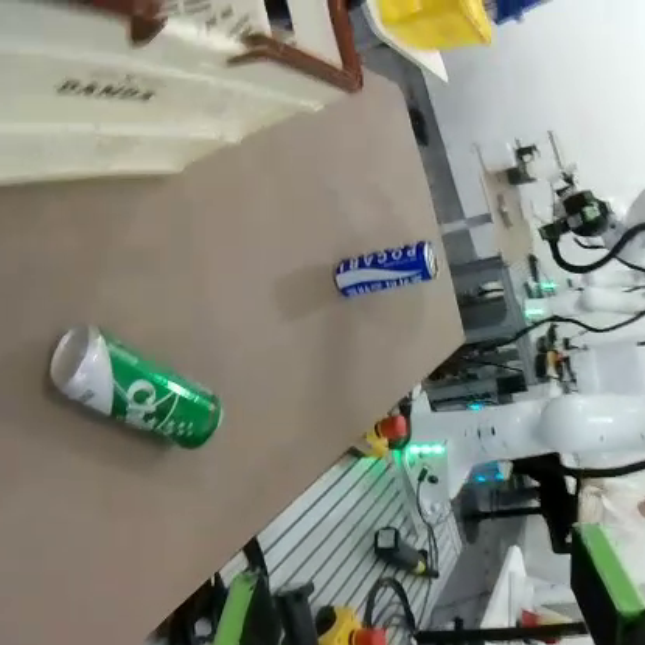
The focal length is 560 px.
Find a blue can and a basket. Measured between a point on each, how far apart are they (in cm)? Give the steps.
Blue can: pixel (386, 269), depth ≈ 71.7 cm
Basket: pixel (81, 87), depth ≈ 23.7 cm
Difference in the image plane ≈ 15.6 cm
Depth difference = 71.7 - 23.7 = 48.0 cm
Distance = sqrt(difference in the image plane^2 + depth difference^2) = sqrt(15.6^2 + 48.0^2) = 50.5 cm
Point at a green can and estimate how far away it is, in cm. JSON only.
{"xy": [134, 390], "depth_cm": 36.0}
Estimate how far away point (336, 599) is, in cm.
83.9
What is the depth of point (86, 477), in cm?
36.2
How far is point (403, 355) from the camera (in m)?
0.92
